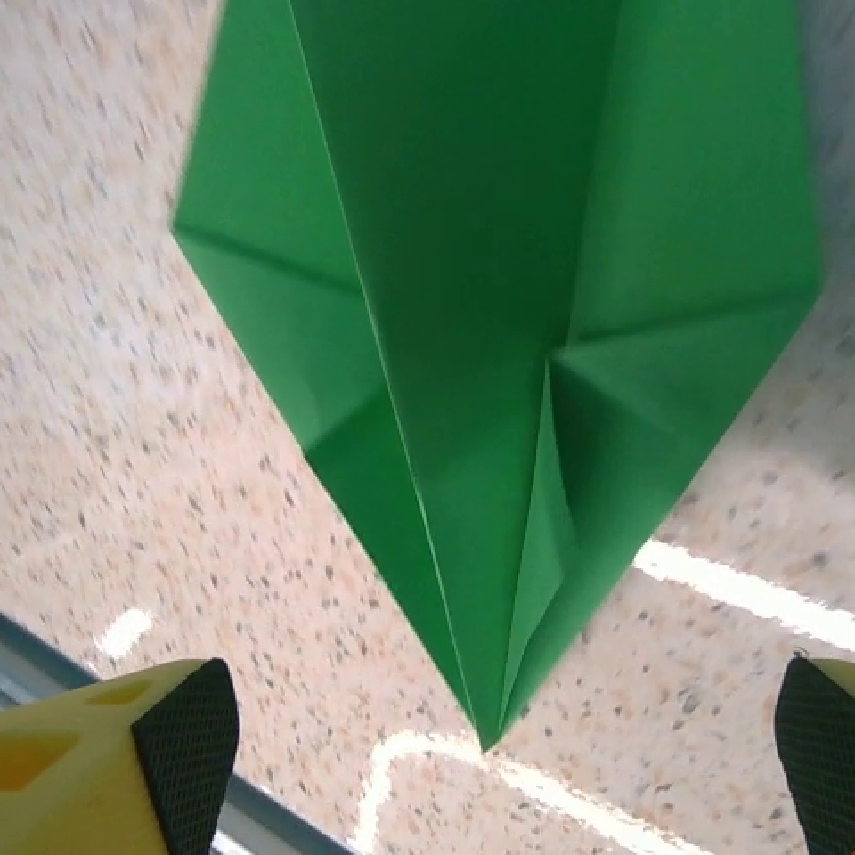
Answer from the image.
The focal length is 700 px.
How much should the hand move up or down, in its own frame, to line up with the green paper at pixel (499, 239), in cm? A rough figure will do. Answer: Up: 5cm
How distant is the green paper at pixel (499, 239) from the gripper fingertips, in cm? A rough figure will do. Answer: About 7cm
